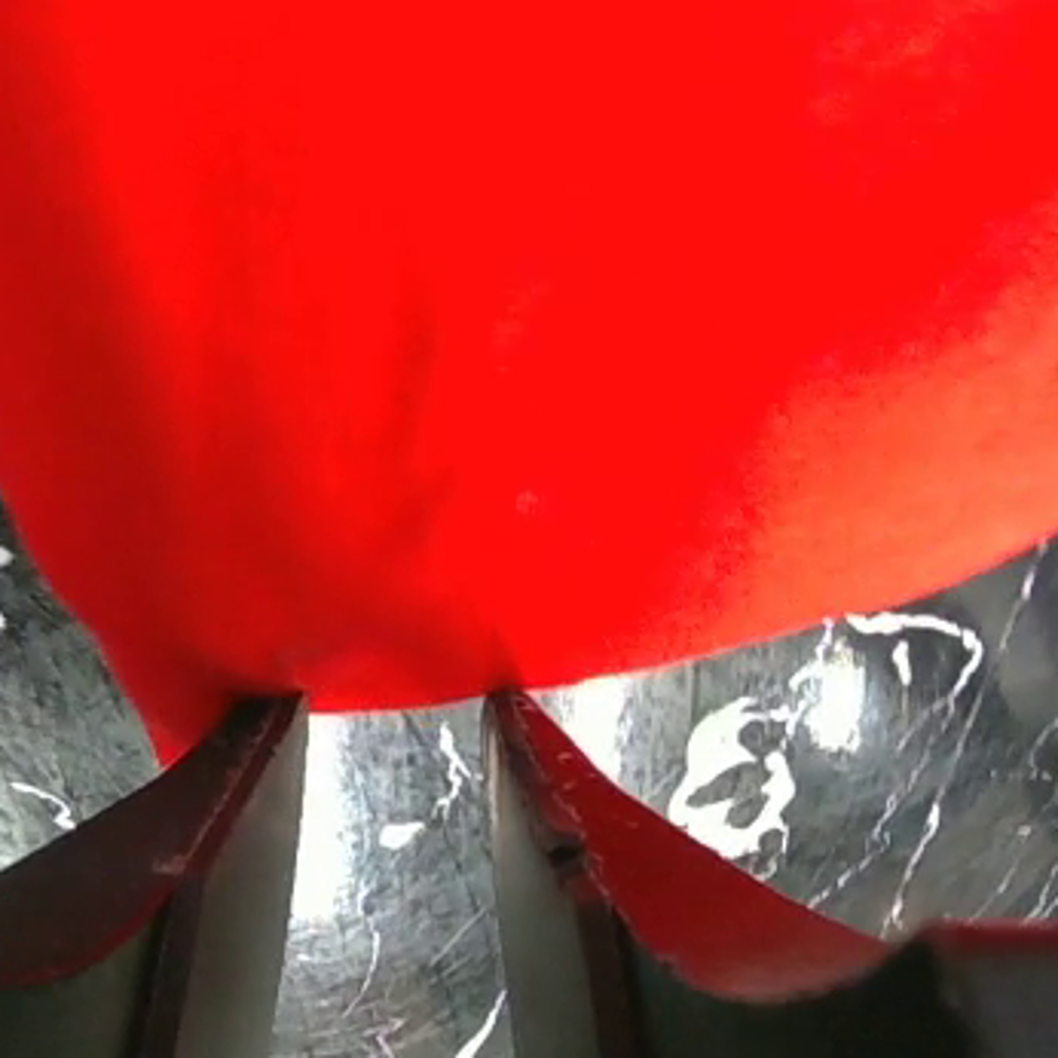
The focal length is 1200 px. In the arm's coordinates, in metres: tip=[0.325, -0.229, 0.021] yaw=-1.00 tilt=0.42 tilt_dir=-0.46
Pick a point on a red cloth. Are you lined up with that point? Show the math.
Red cloth: pixel (472, 252)
Where the gripper would land: (366, 683)
Gap right in the picture ~ 0.012 m
Gap up in the picture ~ 0.057 m
Picture right, in the arm's axes = (cos(yaw), sin(yaw)) = (cos(-1.00), sin(-1.00)) = (0.540, -0.841)
Picture up, in the arm's axes = (-sin(yaw), cos(yaw)) = (0.841, 0.540)
Move = gap right * picture right + gap up * picture up = 0.012 * (0.540, -0.841) + 0.057 * (0.841, 0.540) = (0.054, 0.021) m
New position = tip + move = (0.325, -0.229) + (0.054, 0.021) = (0.379, -0.208) m
Length of the move = sqrt(0.054**2 + 0.021**2) = 0.058 m
Lined up (within 0.02 m)? 0.058 >= 0.02, so no
